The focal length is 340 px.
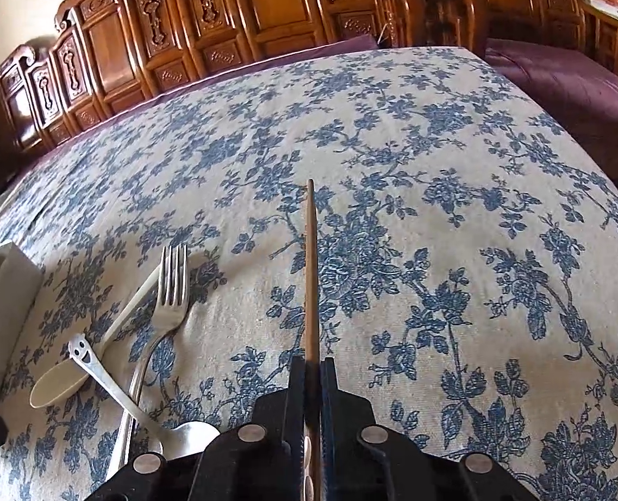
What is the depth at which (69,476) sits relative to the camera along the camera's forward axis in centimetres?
12.9

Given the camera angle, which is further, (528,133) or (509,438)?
(528,133)

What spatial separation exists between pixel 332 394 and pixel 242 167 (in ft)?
0.791

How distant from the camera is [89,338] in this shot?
20.0 centimetres

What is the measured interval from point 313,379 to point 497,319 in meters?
0.100

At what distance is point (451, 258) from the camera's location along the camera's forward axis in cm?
17.7

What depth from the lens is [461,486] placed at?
57 mm

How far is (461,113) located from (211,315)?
0.289m

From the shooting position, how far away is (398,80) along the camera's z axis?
14.65 inches

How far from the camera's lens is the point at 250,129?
351mm

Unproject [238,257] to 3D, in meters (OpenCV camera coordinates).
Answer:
(-0.046, 0.004, 0.216)

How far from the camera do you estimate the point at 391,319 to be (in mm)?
161

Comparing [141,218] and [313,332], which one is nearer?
[313,332]

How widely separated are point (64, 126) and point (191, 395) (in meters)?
1.683

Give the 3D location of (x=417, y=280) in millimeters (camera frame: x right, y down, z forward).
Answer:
(58, 16, 173)

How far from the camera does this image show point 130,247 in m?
0.259

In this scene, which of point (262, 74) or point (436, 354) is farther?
point (262, 74)

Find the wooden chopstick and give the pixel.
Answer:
(311,267)
